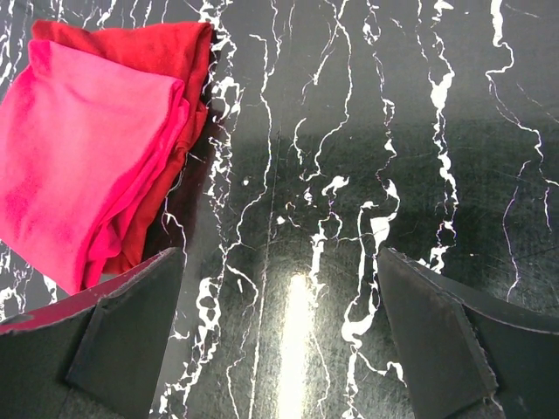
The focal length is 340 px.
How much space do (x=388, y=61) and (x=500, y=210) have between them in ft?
0.458

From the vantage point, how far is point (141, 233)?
32.8cm

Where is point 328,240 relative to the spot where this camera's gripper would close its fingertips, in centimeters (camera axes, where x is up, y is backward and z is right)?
(-0.2, -11.5, 3.7)

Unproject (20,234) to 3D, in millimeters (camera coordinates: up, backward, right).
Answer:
(-21, -333, -258)

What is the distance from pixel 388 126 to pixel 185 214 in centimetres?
19.5

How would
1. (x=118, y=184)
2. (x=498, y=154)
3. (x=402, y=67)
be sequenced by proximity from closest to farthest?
(x=498, y=154) < (x=402, y=67) < (x=118, y=184)

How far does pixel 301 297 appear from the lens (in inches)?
10.44

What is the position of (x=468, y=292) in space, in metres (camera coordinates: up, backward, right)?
(-0.022, -0.094, 0.052)

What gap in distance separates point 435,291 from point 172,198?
28.2 cm

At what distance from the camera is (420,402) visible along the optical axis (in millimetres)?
106

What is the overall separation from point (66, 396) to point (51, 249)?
11.24 inches

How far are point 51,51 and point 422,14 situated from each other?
0.384 m

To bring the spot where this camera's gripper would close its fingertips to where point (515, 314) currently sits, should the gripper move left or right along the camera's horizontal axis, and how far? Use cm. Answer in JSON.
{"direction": "right", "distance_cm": 5.5}

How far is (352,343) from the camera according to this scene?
0.245 meters

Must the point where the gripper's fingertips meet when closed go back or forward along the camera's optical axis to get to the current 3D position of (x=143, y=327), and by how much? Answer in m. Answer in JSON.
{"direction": "back", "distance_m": 0.041}

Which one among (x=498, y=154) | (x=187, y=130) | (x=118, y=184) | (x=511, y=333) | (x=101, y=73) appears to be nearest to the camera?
(x=511, y=333)

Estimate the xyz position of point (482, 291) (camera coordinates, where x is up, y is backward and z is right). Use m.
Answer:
(-0.050, -0.218, 0.129)

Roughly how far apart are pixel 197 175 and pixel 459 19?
24.9 centimetres

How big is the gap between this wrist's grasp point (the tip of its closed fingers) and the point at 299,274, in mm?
124

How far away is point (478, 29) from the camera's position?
9.63 inches

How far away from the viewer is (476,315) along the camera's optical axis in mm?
77

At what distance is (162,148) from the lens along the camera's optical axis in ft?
1.004

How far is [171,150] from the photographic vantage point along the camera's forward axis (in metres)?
0.315

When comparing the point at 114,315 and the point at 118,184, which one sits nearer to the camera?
the point at 114,315

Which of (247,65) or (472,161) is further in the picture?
(247,65)

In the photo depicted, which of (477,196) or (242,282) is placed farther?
(242,282)

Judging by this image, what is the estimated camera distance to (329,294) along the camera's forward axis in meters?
0.257
